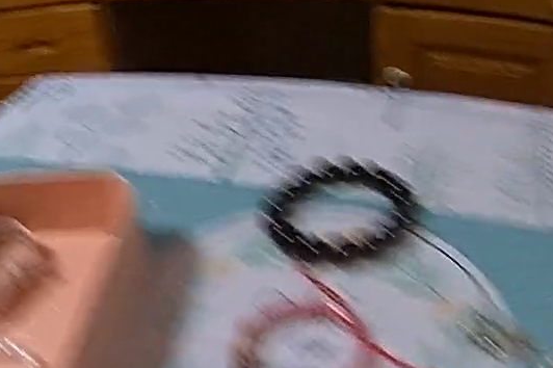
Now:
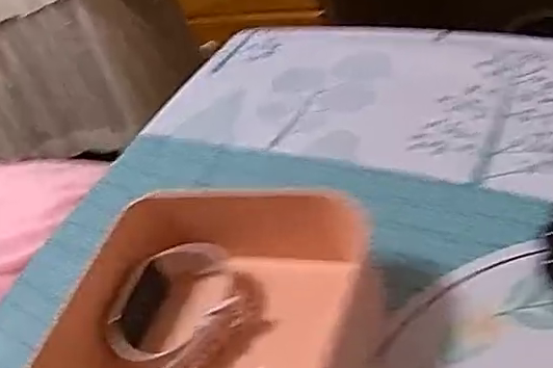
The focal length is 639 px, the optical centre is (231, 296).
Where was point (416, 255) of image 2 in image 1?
[173, 226]
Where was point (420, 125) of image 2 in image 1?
[182, 143]
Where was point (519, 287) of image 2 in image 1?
[248, 241]
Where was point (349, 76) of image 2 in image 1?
[129, 109]
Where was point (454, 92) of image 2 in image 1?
[212, 120]
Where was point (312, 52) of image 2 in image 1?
[100, 93]
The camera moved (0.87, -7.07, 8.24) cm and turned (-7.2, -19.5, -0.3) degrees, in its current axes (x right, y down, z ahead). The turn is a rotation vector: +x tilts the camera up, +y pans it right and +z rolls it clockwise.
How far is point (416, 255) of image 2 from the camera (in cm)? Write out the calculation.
In image 1: (173, 226)
Lens distortion: too large to triangulate
Depth by eye ≈ 28.0 cm
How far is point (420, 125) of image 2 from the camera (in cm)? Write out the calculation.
In image 1: (182, 143)
Lens distortion: too large to triangulate
Depth by eye ≈ 33.6 cm
